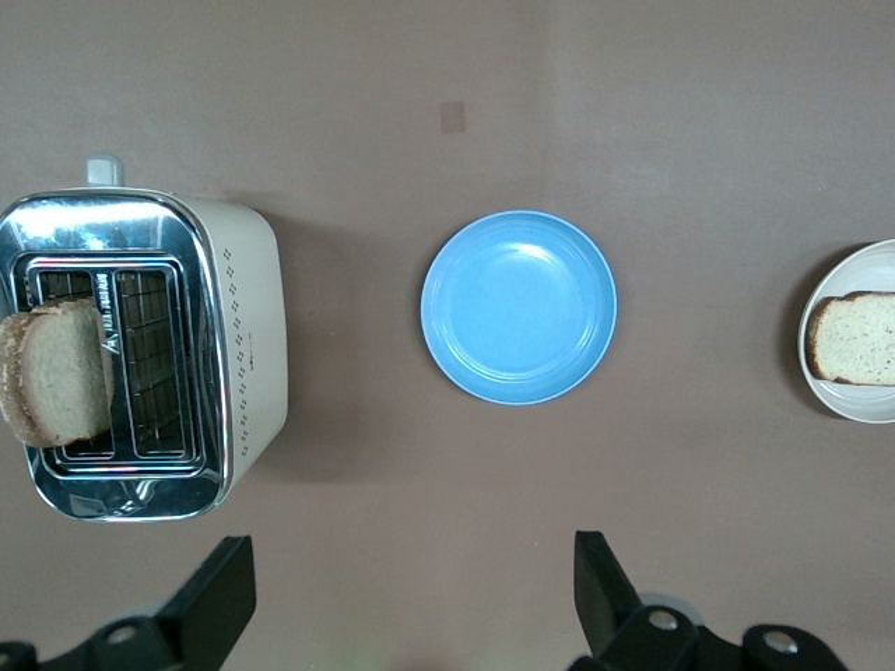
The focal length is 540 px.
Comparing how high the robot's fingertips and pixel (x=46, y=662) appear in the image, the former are higher.
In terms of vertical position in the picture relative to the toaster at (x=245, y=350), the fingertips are further down.
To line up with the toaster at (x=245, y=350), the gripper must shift left.
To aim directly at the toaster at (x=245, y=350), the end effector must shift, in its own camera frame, up.
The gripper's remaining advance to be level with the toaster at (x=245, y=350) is 273 millimetres.
